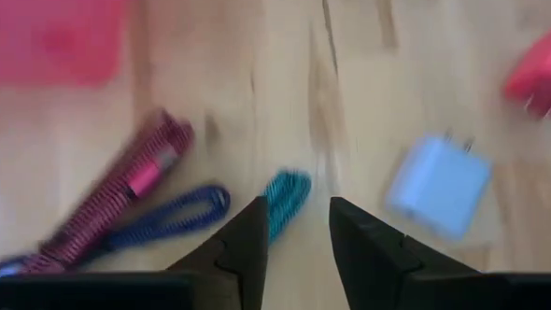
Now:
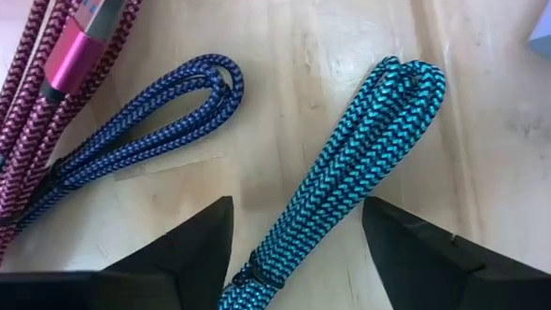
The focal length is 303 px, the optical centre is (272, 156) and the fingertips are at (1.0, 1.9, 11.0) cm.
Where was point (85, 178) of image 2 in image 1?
[121, 244]
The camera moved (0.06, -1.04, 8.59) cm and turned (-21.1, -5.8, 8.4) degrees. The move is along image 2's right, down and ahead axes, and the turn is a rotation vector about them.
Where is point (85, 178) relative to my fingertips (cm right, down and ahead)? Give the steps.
Same point in image 1: (121, 244)
Lens distortion: small
With the camera's turn undone = (121, 244) rotated by (21.1, 5.8, -8.4) degrees = (169, 146)
Parallax in x = 169 − 85 = 84 px
Pixels from centre = 169 − 272 = -103 px
Depth = (focal length × move right − pixels from centre × move ahead) ÷ parallax = (303 × 0.06 − (-103) × 8.59) ÷ 84 = (18.18 − (-884.77)) ÷ 84 = 902.95 ÷ 84 = 10.7 cm
Right of the camera = (x − centre x) × depth ÷ focal length = (85 − 272) × 10.7 ÷ 303 = -6.6 cm
Down from the camera = (y − centre y) × depth ÷ focal length = (178 − 156) × 10.7 ÷ 303 = 0.8 cm
Offset = (right, down, depth) − fingertips = (-6.6, 0.8, 10.7) − (1.0, 1.9, 11.0) = (-7.6, -1.1, -0.3) cm
Between the fingers? no
